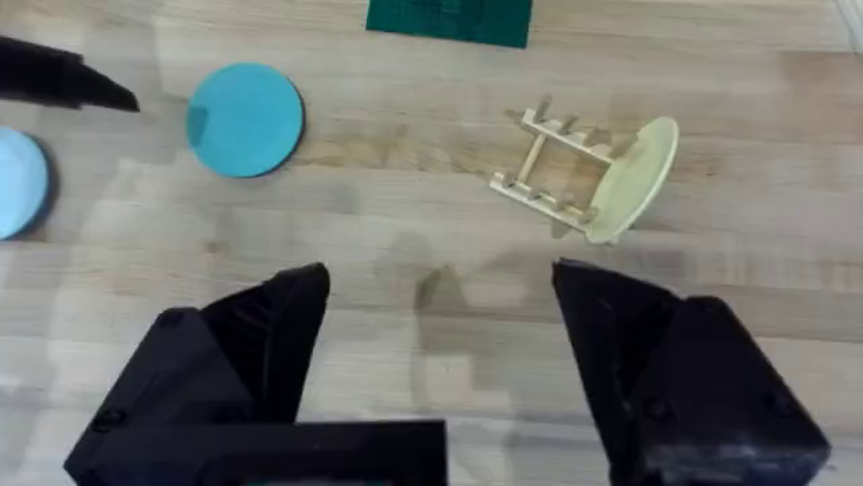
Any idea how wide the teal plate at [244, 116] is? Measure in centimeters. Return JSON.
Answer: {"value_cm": 12}
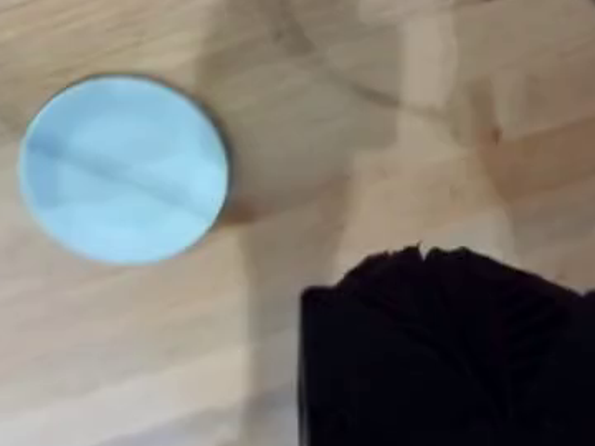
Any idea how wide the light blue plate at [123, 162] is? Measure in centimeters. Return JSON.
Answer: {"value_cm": 12}
